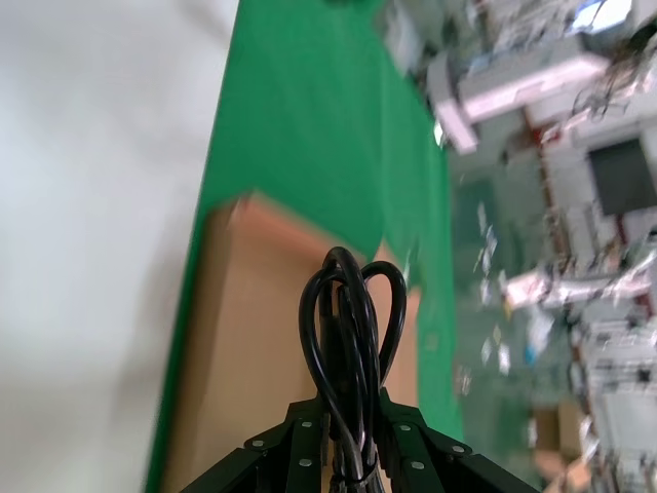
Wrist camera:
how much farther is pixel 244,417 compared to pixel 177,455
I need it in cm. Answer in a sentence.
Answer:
In this image, pixel 244,417 is behind pixel 177,455 by roughly 6.5 centimetres.
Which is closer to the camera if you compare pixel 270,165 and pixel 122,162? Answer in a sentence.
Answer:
The nearer to the camera, of pixel 270,165 and pixel 122,162, is pixel 122,162.
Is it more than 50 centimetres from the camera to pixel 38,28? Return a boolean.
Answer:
false
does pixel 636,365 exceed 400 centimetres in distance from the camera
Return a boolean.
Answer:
true
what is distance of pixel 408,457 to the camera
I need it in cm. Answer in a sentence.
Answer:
The camera sees pixel 408,457 at a depth of 10.6 centimetres.
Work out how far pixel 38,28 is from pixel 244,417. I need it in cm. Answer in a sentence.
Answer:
The direct distance between pixel 38,28 and pixel 244,417 works out to 30.7 centimetres.
